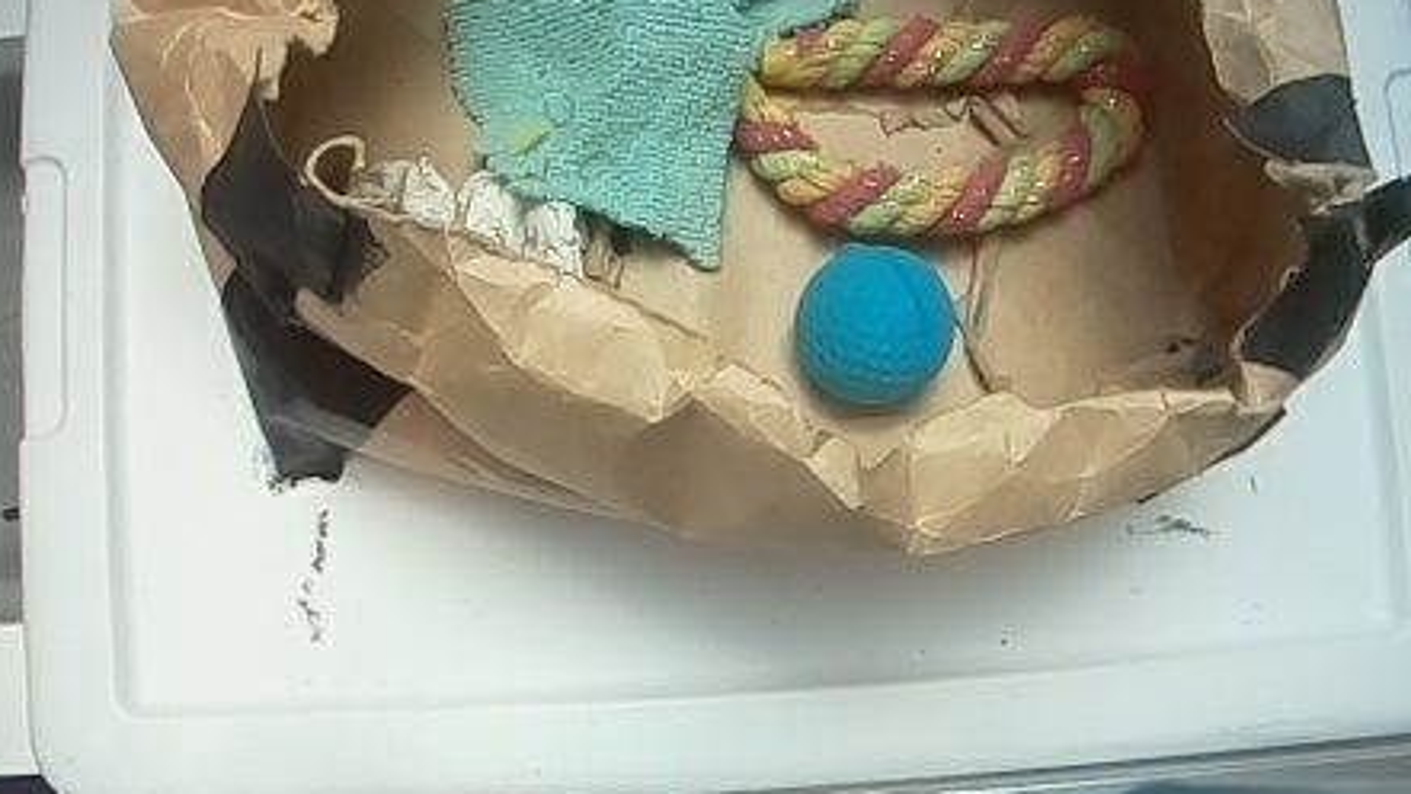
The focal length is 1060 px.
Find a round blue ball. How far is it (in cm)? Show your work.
Pixel: (881, 324)
Endpoints: (875, 248), (875, 411)
Size in the image = 411 − 248 = 163 px
Physical size ≈ 4.1 cm
Depth = focal length × physical size ÷ size in the image = 1060 × 4.1 ÷ 163 = 26.7 cm
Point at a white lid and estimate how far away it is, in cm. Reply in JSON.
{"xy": [731, 638], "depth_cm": 28.2}
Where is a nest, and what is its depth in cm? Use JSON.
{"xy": [631, 385], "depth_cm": 18.6}
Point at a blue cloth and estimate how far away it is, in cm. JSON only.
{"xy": [612, 52], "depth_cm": 28.4}
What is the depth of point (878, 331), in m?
0.264
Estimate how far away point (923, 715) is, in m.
0.280
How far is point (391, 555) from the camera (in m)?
0.287
